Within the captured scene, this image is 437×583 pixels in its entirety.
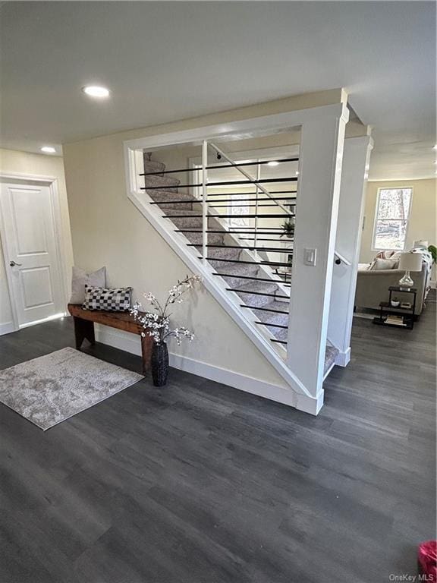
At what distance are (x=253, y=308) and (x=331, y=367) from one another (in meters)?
1.20

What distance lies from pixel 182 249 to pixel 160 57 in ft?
5.14

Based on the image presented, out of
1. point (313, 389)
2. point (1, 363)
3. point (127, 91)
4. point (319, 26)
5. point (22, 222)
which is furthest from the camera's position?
point (22, 222)

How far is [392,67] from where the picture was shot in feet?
5.55

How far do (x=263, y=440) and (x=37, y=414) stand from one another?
1.78m

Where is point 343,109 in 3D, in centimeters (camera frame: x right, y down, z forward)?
(81, -118, 199)

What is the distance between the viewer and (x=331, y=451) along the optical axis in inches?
82.3

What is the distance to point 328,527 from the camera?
1.57 m

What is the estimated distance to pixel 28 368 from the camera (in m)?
3.18

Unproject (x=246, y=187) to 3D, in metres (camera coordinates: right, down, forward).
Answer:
(0.71, -2.68, 7.89)

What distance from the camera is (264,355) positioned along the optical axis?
2613mm

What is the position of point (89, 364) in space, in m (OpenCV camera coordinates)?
(-1.37, 0.78, 3.27)

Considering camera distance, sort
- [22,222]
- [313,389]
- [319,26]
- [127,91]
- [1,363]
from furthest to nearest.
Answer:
[22,222] > [1,363] > [313,389] > [127,91] > [319,26]

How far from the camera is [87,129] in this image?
3.00 metres

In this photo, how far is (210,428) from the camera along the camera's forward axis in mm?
2301

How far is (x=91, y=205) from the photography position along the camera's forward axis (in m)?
3.59

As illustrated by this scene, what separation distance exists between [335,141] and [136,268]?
7.40 feet

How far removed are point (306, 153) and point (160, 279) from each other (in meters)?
1.81

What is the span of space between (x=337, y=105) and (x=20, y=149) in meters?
3.90

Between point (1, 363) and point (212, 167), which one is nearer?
point (212, 167)

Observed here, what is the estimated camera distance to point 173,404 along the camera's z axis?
2600 millimetres

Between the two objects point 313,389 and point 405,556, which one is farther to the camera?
point 313,389

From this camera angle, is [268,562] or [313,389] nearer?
[268,562]
